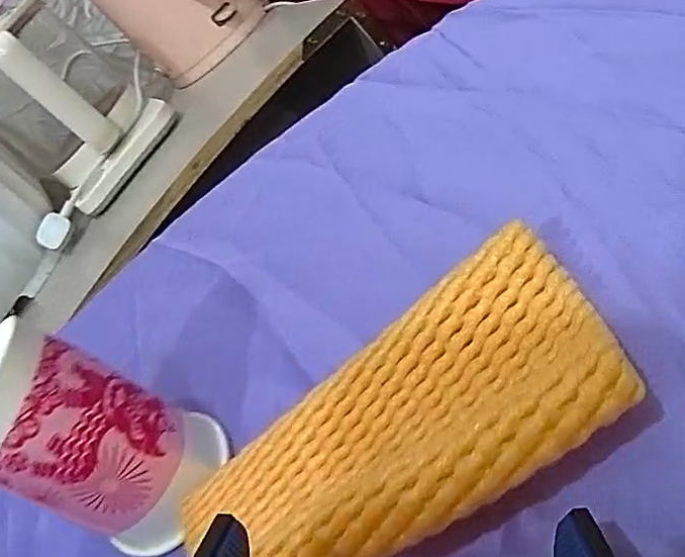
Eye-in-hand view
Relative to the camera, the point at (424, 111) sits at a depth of 256 mm.
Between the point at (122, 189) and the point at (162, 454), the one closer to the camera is the point at (162, 454).
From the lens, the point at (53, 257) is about 617 mm away.
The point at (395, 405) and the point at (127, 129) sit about 556 mm from each other.
